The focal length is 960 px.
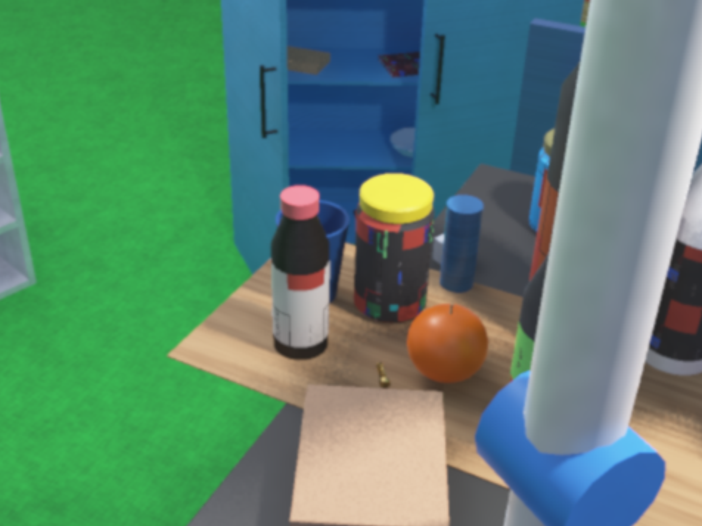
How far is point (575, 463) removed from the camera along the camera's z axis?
47.1 cm

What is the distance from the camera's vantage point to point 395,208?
2.633ft

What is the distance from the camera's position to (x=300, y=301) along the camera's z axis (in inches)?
31.09

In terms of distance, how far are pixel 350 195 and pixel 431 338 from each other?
2.037 metres

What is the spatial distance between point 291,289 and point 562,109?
257 millimetres

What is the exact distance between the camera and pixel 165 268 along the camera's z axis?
2.517 m

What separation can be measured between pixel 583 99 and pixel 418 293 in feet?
1.585

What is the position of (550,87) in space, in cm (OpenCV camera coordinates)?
(25.6, -22.5, 123.7)

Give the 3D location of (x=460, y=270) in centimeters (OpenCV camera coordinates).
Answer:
(10.3, 0.7, 89.9)

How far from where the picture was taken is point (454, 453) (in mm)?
740

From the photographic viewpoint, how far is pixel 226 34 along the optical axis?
2255mm

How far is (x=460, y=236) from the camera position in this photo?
2.881 feet

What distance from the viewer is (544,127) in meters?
1.269
